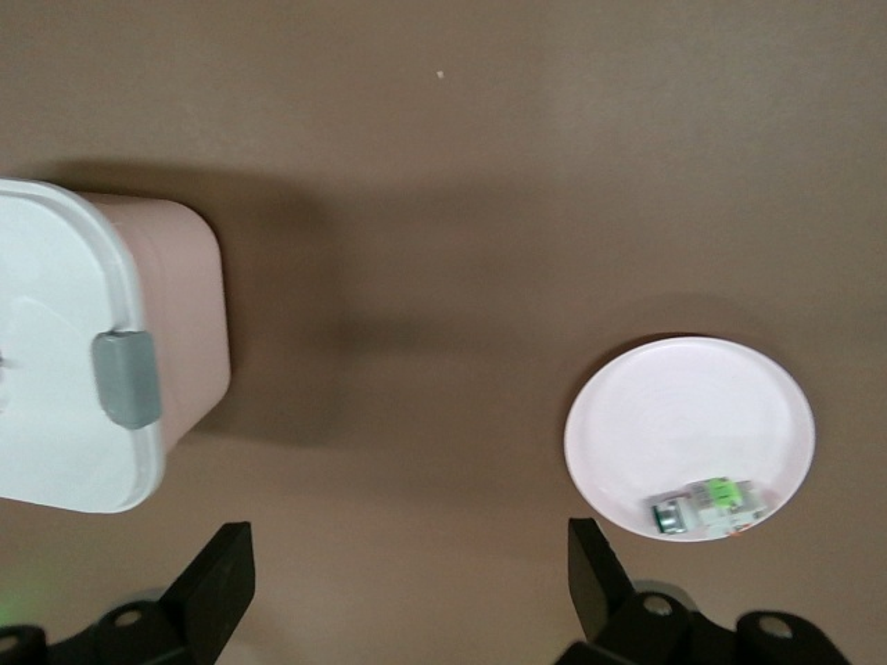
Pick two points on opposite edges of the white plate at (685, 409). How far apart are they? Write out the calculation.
True span: about 18.5 cm
Edges: (566, 439), (814, 439)
Span in the image = 814 - 566 = 248 px
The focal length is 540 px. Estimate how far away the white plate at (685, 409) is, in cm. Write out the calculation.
Depth = focal length * true span / span in the image = 540 * 18.5 / 248 = 40.3 cm
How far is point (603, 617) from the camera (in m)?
0.114
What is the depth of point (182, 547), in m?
0.607
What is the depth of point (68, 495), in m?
0.392
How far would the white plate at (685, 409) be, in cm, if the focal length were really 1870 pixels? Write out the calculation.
Depth = focal length * true span / span in the image = 1870 * 18.5 / 248 = 139.5 cm
